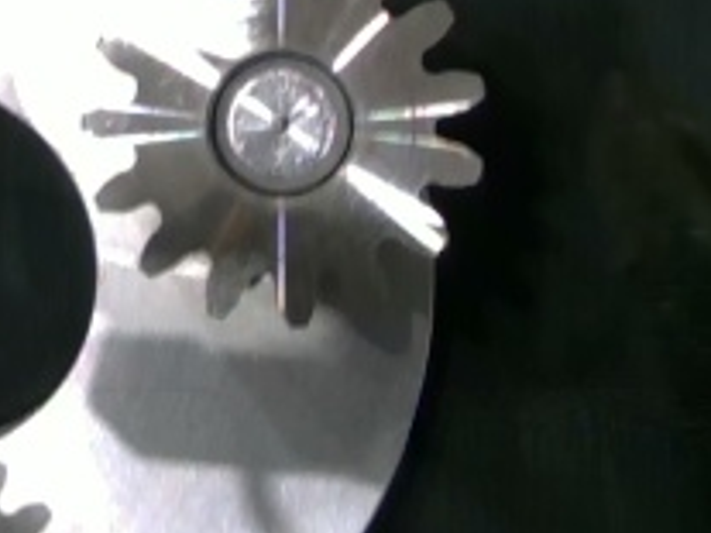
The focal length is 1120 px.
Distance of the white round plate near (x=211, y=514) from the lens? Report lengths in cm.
15.1 centimeters

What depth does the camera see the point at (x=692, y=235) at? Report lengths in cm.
11.0 centimeters

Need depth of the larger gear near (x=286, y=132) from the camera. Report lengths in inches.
4.7 inches

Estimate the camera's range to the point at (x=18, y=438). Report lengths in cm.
14.8 centimeters

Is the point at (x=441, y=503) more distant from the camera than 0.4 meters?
no

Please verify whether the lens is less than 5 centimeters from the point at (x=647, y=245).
no

